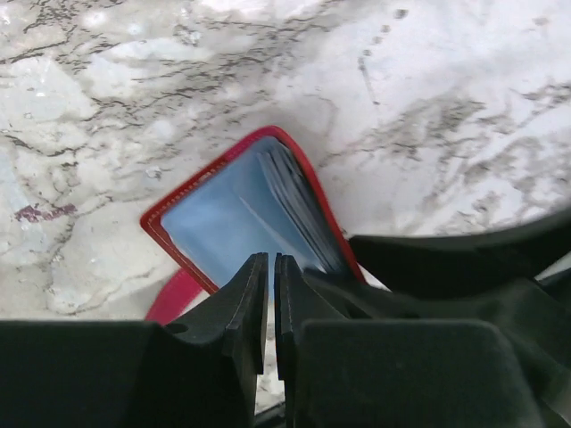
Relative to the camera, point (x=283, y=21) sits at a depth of 17.9 centimeters.
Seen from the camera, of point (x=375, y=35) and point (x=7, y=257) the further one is point (x=375, y=35).
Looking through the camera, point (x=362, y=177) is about 23.6 centimeters away.
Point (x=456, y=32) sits 22.0 centimeters from the camera.
